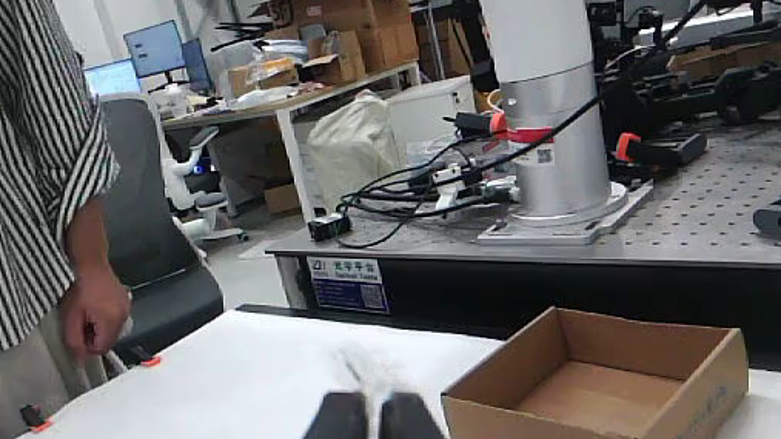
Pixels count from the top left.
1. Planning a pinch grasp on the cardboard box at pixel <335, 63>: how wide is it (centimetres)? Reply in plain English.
From the image, the width of the cardboard box at pixel <335, 63> is estimated at 28.7 centimetres.
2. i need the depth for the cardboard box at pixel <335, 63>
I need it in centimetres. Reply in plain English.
The z-distance from the camera to the cardboard box at pixel <335, 63> is 366.8 centimetres.
